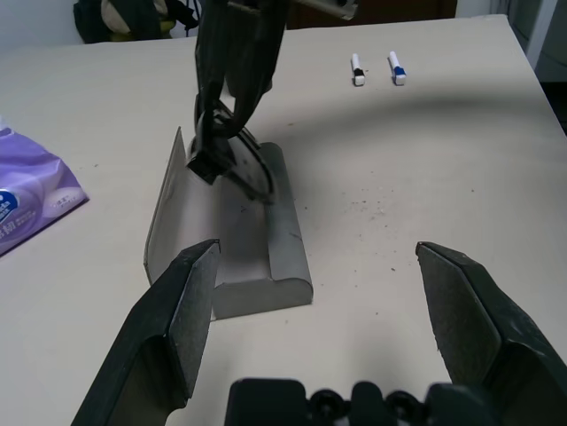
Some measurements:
What is the depth value of the black-and-white pen at pixel [354, 68]? Answer in metres. Return JSON.
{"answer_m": 0.458}

Find the distance between the spot at [242, 179] and the camera. Answer in metres. Return JSON.
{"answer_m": 0.178}

Who is nearer to the camera, the spot at [320, 343] or the spot at [280, 123]? Return JSON.
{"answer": "spot at [320, 343]"}

More than 0.4 meters between the camera and the spot at [403, 318]? Return JSON.
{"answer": false}

How much distance lies between the black-and-white pen at pixel [354, 68] and the spot at [242, 179], point to point? Answer in metres. Return JSON.
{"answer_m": 0.350}

Camera distance of the spot at [539, 43]? Answer in metres. Return JSON.
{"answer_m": 1.176}

